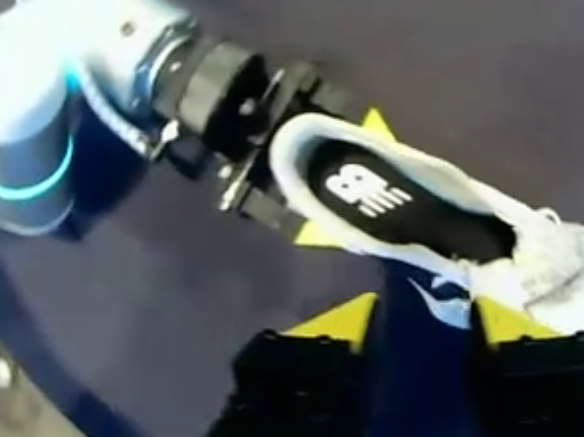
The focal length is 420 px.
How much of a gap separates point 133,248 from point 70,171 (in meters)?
0.125

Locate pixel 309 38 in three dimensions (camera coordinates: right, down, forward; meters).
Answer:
(0.011, -0.172, 0.378)

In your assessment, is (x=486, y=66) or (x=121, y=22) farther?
(x=486, y=66)

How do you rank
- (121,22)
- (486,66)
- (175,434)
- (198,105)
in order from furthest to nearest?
1. (175,434)
2. (486,66)
3. (121,22)
4. (198,105)

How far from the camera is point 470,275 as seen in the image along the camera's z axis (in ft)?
0.850

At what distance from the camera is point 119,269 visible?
403mm

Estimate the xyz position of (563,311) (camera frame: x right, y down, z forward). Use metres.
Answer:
(0.188, 0.076, 0.251)

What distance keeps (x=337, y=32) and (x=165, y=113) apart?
19.1 cm

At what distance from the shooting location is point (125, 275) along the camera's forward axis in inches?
15.76

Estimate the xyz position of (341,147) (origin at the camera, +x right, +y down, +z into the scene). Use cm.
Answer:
(3.8, -5.5, 31.6)

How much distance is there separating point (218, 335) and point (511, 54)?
1.257ft

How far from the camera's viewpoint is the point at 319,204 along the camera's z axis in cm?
29.3

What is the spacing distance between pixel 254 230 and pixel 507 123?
9.76 inches

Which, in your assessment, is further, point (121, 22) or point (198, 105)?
point (121, 22)

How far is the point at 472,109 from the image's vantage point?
337mm

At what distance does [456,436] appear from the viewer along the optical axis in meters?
0.318

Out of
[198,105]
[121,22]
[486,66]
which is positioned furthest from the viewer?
[486,66]

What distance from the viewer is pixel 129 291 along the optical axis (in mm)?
398

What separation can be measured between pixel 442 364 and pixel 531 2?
0.368m

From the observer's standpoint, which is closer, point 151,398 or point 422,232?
point 422,232

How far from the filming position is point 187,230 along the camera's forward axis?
1.271 ft

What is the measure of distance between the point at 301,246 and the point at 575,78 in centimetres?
30.6

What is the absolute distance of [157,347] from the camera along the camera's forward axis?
0.387 meters
